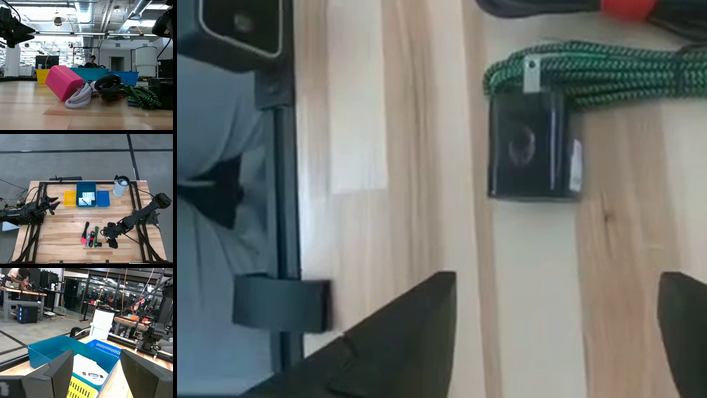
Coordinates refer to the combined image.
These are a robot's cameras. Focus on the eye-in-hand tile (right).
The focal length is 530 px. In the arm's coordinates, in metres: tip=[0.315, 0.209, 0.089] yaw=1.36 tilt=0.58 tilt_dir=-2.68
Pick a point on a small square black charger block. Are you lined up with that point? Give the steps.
Small square black charger block: at (533, 149)
Going straight down, the gripper lands at: (637, 269)
Offset right in the picture ≈ -0.031 m
Offset up in the picture ≈ 0.044 m
Picture right, in the arm's axes = (cos(yaw), sin(yaw)) = (cos(1.36), sin(1.36)) = (0.209, 0.978)
Picture up, in the arm's axes = (-sin(yaw), cos(yaw)) = (-0.978, 0.209)
Move = offset right × picture right + offset up × picture up = -0.031 × (0.209, 0.978) + 0.044 × (-0.978, 0.209) = (-0.050, -0.021) m
Target = tip + move = (0.315, 0.209) + (-0.050, -0.021) = (0.265, 0.188) m
Length of the move = √((-0.050)² + (-0.021)²) = 0.054 m
Lined up (within 0.02 m)? 0.054 ≥ 0.02, so no
